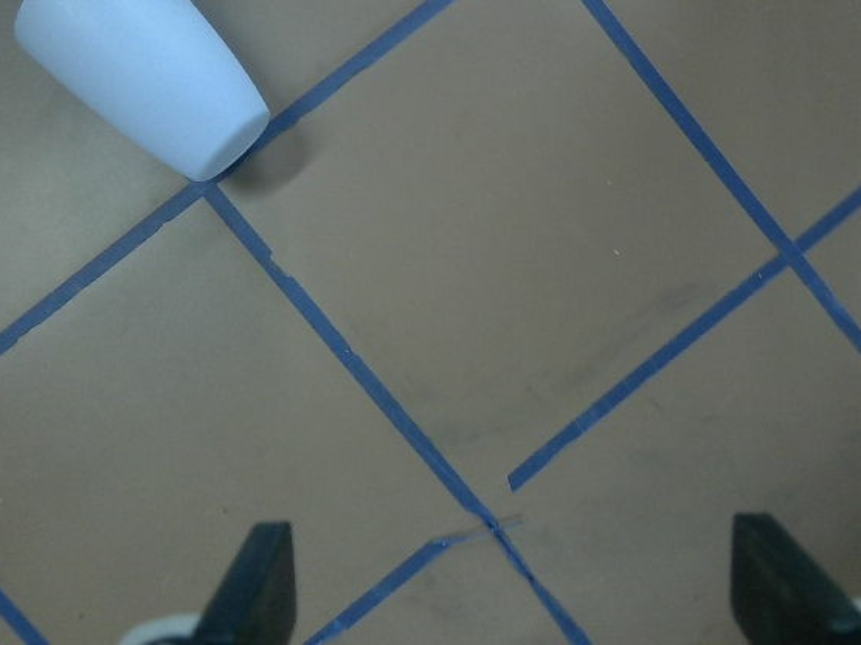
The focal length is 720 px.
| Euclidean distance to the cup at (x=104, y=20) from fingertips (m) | 0.29 |
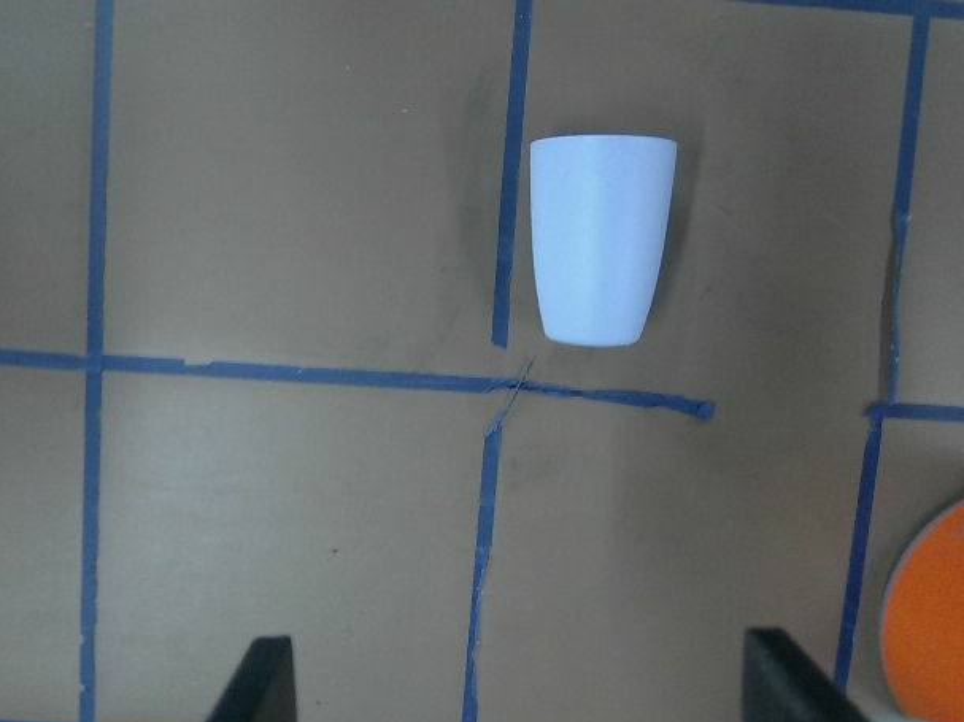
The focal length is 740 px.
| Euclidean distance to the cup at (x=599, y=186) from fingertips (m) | 0.27 |
